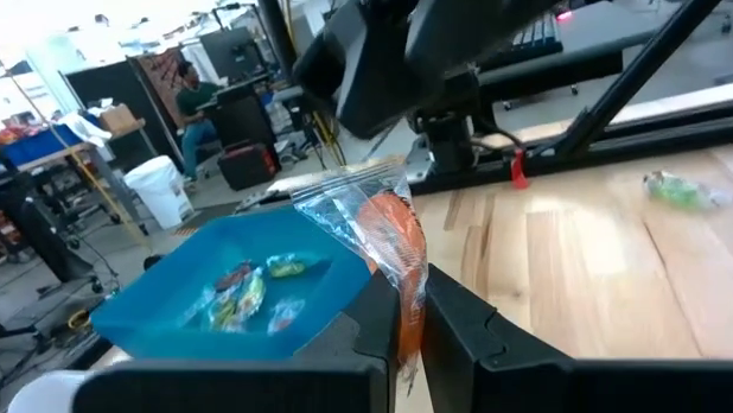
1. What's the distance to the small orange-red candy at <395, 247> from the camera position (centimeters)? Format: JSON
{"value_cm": 10}
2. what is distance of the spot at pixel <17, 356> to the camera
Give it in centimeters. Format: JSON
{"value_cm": 238}
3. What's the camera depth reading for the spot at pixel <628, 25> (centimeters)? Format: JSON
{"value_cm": 74}
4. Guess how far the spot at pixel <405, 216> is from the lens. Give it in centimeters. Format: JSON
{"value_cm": 11}
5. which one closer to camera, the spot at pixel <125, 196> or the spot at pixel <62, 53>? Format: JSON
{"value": "spot at pixel <125, 196>"}
